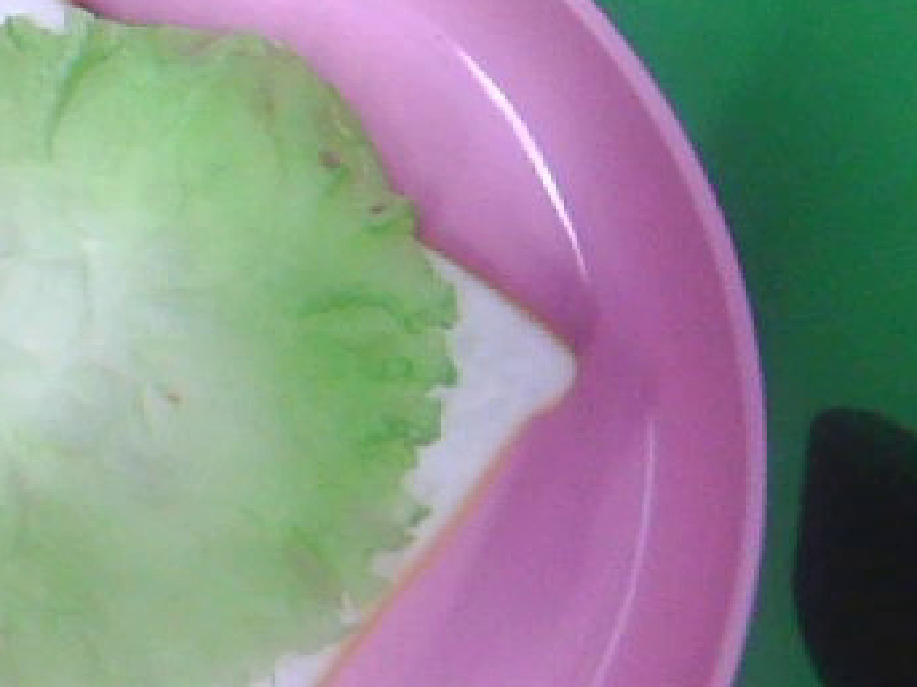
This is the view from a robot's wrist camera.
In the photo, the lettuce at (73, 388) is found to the left of the gripper.
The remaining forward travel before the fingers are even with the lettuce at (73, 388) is 8.6 centimeters.
